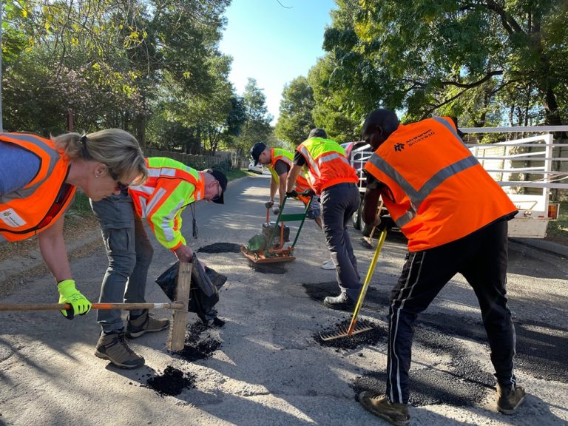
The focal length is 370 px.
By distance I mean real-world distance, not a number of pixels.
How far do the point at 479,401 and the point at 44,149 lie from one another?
2.92 meters

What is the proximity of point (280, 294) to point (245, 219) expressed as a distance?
5096 millimetres

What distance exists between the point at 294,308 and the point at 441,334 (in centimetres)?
139

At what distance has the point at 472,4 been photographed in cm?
888

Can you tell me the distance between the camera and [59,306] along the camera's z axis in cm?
211

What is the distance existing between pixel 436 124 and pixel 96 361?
2.83 meters

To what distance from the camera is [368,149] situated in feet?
29.7

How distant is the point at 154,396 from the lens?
233 centimetres

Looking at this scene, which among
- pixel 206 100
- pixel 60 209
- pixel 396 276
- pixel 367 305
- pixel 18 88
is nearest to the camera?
pixel 60 209

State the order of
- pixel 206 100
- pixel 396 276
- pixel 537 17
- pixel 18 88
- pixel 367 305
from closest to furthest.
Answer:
1. pixel 367 305
2. pixel 396 276
3. pixel 537 17
4. pixel 18 88
5. pixel 206 100

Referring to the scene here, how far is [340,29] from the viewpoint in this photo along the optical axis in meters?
11.5

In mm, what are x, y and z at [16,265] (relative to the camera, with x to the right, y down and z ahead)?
(-3331, 650, 4633)

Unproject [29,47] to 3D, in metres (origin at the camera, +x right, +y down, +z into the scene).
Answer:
(-3.61, -2.34, 5.27)

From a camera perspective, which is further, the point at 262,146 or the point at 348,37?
the point at 348,37

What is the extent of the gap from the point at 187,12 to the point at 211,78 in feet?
46.0

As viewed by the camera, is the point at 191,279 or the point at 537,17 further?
the point at 537,17

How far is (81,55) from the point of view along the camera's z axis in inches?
369

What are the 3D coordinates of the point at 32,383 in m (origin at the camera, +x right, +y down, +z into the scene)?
(-1.63, 1.10, 2.41)

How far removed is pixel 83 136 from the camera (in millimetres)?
2096

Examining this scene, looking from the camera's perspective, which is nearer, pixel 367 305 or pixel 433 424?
pixel 433 424

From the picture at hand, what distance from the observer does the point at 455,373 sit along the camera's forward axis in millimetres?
2678

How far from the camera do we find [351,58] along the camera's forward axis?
33.6 ft

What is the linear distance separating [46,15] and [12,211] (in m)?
4.01
